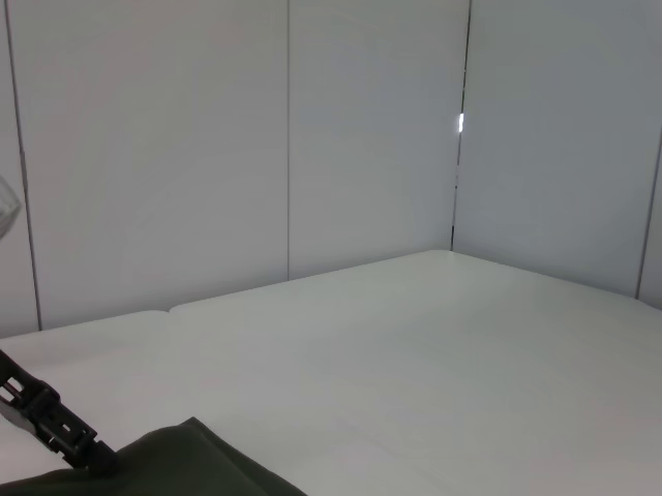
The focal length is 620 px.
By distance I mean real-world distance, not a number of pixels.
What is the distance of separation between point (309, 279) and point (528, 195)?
400 millimetres

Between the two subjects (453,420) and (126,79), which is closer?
(453,420)

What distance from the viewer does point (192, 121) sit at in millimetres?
862

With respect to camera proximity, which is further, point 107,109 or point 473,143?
point 473,143

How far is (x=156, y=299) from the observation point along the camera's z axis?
891 mm

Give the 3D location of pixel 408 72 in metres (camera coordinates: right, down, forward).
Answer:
(0.121, -0.303, 1.070)

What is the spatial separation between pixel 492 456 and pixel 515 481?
0.115 ft

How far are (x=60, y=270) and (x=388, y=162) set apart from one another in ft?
1.832

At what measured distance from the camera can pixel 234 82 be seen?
0.884 metres

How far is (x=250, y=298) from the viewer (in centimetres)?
91.9

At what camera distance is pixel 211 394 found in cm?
63.0

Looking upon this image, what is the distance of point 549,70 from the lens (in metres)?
1.005

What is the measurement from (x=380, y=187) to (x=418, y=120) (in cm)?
13.9

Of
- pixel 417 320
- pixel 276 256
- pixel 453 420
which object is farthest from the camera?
pixel 276 256

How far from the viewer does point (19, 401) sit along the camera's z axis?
44.8 centimetres

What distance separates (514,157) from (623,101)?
20.6 cm

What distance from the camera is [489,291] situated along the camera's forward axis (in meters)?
0.973

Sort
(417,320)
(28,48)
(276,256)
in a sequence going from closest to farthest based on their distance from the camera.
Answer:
1. (28,48)
2. (417,320)
3. (276,256)

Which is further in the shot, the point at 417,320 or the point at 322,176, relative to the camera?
the point at 322,176

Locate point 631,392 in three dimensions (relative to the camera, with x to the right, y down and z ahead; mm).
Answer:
(304, 146, 653)

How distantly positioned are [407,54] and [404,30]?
3.8 centimetres

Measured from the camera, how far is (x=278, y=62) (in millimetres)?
919

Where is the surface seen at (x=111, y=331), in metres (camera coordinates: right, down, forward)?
(-0.282, 0.101, 0.788)
